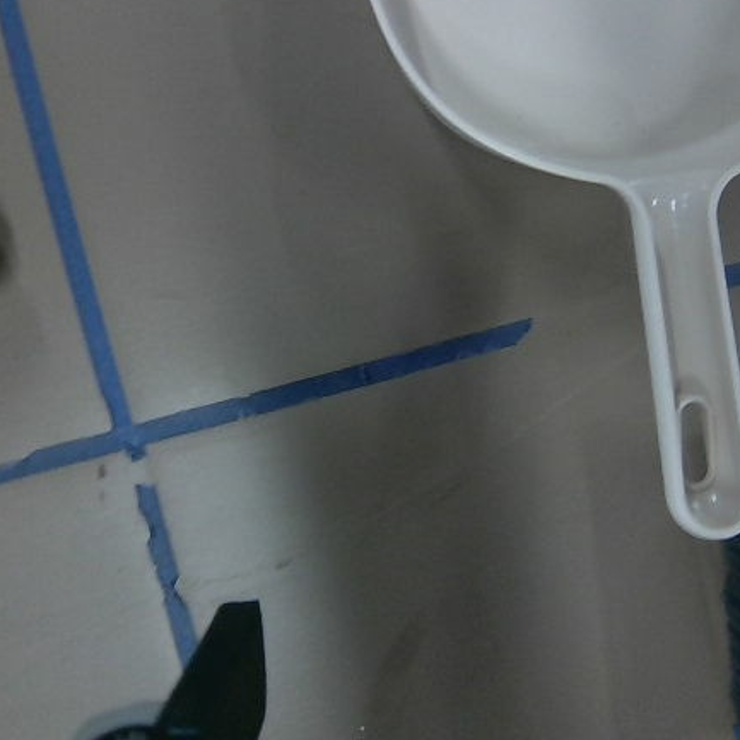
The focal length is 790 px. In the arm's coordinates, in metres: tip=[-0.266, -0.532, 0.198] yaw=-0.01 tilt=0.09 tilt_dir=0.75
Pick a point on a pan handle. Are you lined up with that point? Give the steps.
Pan handle: at (708, 462)
Spot straight below the gripper: (439, 438)
Offset right in the image ≈ 0.093 m
Offset up in the image ≈ 0.002 m
Image right, in the arm's axes = (cos(yaw), sin(yaw)) = (cos(-0.01), sin(-0.01)) = (1.000, -0.010)
Image up, in the arm's axes = (-sin(yaw), cos(yaw)) = (0.010, 1.000)
Move = offset right × image right + offset up × image up = 0.093 × (1.000, -0.010) + 0.002 × (0.010, 1.000) = (0.093, 0.001) m
New position = tip + move = (-0.266, -0.532) + (0.093, 0.001) = (-0.173, -0.531) m
Distance to move = √(0.093² + 0.001²) = 0.093 m
Lined up (within 0.02 m)? 0.093 ≥ 0.02, so no
